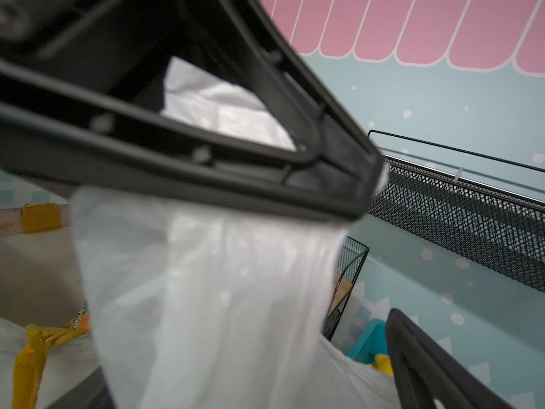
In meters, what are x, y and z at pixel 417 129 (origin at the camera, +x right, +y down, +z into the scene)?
(0.315, -0.152, 0.478)

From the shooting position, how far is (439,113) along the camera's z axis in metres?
0.452

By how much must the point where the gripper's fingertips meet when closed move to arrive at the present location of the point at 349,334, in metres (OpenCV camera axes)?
(0.189, 0.251, 0.472)

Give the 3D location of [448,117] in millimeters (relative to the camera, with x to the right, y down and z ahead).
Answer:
(357, -165, 443)

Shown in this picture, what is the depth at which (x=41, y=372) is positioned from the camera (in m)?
0.172

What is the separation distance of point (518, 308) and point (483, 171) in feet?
0.752

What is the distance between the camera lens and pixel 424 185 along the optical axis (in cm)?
43.6

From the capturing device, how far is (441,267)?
0.453m

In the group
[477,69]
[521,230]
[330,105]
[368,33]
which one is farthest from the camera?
[368,33]

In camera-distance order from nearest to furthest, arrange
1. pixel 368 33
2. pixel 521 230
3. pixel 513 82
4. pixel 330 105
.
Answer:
1. pixel 330 105
2. pixel 521 230
3. pixel 513 82
4. pixel 368 33

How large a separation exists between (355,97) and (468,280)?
0.443m

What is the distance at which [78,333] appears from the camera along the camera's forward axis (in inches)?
7.06

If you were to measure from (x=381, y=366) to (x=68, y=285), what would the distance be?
0.540 m

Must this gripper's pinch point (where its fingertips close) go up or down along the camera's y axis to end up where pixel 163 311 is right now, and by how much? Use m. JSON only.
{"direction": "up", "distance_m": 0.026}

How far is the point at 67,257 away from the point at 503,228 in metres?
0.684

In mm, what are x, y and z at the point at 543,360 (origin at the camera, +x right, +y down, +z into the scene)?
(444, 239, 367)

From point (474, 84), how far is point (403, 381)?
0.552 m

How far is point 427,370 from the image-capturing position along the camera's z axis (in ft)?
0.226

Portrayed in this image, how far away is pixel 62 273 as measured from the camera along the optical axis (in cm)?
34.4

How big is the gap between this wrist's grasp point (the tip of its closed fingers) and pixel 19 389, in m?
0.204

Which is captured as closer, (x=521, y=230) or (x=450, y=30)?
(x=521, y=230)

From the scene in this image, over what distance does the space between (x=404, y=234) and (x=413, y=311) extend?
152 millimetres

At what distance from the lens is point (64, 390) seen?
0.683 feet

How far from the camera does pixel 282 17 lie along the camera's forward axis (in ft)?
2.307

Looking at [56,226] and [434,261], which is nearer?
[56,226]

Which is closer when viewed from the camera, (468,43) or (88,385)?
(88,385)

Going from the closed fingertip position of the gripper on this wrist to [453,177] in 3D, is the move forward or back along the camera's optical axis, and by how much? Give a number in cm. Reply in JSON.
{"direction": "forward", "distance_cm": 30.8}
